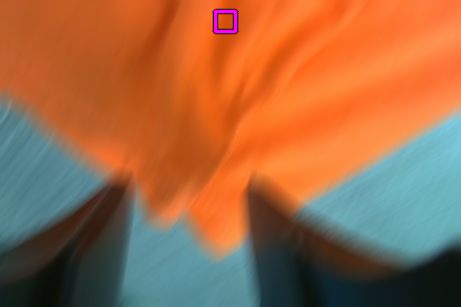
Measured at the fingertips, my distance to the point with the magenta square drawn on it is 2.5 inches.
